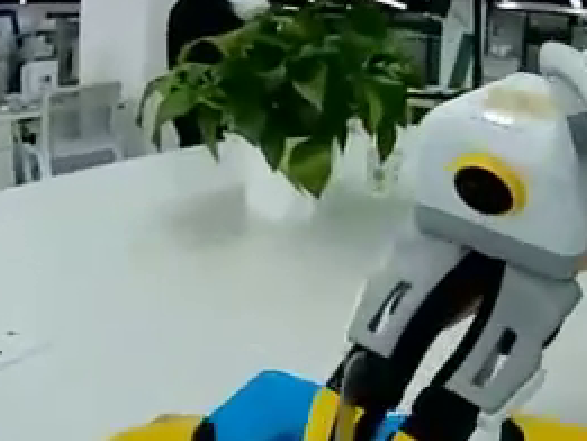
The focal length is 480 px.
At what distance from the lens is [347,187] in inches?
34.93

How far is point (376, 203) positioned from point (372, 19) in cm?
31.1

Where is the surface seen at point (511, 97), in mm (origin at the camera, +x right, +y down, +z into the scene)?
(74, -42, 147)

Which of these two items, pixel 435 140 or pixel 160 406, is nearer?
pixel 435 140

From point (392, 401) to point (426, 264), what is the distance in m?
0.059

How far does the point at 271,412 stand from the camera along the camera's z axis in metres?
0.272

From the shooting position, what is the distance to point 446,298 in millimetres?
191

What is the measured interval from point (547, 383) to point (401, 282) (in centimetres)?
22.7

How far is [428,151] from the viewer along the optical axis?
0.163m

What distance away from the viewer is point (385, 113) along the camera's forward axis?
0.617 metres

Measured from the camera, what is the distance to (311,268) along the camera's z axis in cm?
54.5

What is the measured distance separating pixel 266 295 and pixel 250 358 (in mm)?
111

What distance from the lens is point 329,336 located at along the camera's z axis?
41.2 centimetres

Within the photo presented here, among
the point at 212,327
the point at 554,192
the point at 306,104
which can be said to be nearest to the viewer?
the point at 554,192

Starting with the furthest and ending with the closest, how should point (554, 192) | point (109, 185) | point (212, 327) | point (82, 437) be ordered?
point (109, 185)
point (212, 327)
point (82, 437)
point (554, 192)

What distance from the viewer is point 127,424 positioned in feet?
0.971

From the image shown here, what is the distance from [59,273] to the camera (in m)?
0.518

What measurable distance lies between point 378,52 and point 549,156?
500mm

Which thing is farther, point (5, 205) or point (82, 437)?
point (5, 205)

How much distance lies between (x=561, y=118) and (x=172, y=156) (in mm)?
1118

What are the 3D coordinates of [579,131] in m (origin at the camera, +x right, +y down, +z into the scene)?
(0.096, -0.030, 0.137)

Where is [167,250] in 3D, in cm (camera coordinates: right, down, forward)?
(-16.1, 3.9, 59.1)

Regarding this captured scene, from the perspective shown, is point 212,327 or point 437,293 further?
point 212,327
